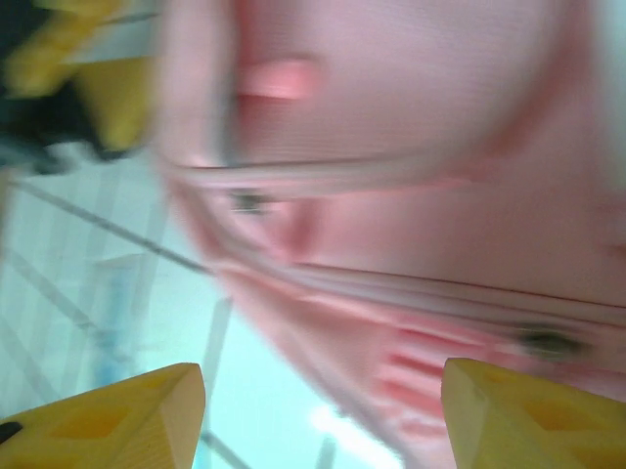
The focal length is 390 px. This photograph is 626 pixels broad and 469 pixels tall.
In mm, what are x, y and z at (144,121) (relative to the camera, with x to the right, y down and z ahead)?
(-106, -73, 241)

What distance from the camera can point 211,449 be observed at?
24.5cm

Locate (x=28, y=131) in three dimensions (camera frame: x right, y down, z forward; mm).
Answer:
(-141, -53, 190)

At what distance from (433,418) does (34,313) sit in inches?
19.03

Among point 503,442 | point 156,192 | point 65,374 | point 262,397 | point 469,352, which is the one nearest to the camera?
point 503,442

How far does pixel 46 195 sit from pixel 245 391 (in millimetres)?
398

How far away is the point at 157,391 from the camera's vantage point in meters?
0.074

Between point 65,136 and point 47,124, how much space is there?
0.044ft

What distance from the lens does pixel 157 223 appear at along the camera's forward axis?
307mm

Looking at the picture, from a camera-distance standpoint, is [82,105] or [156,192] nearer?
[82,105]

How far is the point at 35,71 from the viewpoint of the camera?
0.513 feet

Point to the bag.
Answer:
(421, 176)

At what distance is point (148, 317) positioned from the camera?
0.304 metres

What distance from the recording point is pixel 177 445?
79 millimetres

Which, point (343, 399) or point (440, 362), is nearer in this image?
point (440, 362)

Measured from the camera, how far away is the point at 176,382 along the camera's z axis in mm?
78

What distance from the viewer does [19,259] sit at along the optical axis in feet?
1.669
